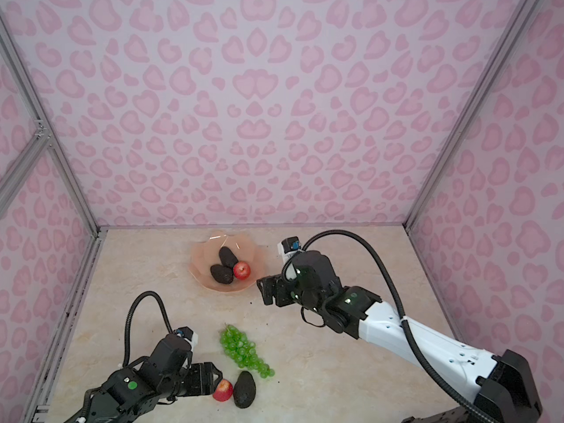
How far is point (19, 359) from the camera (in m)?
0.864
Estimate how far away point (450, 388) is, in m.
0.405
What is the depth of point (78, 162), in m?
1.059
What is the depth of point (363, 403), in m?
0.833
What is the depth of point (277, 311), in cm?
100.7
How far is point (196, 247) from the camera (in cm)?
115.2
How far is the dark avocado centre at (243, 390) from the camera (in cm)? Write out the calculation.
Real size: about 9.4 cm
Edge pixels: (243, 370), (243, 409)
Size in pixels = 409 - 370 = 39 px
Focal length: about 330 px
Depth = focal length * real size / size in pixels = 330 * 9.4 / 39 = 79.5 cm
